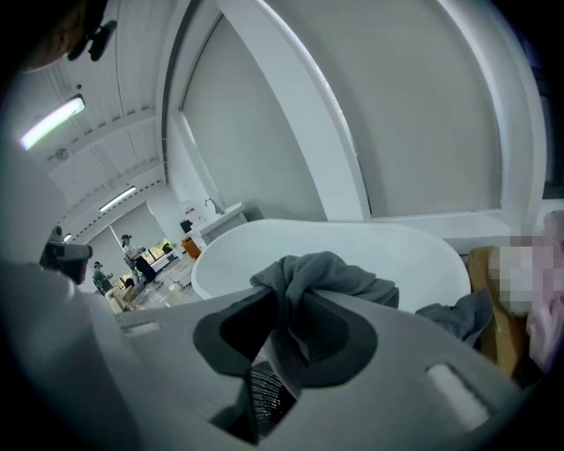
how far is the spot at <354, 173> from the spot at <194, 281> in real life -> Approximately 40.5 inches
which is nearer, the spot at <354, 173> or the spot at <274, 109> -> The spot at <354, 173>
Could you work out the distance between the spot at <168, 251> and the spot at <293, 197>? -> Approximately 228.4 inches
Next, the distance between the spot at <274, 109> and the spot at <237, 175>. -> Approximately 32.4 inches
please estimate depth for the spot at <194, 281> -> Approximately 24.8 inches
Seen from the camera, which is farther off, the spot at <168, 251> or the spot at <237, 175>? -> The spot at <168, 251>
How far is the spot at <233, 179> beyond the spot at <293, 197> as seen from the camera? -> Approximately 15.9 inches
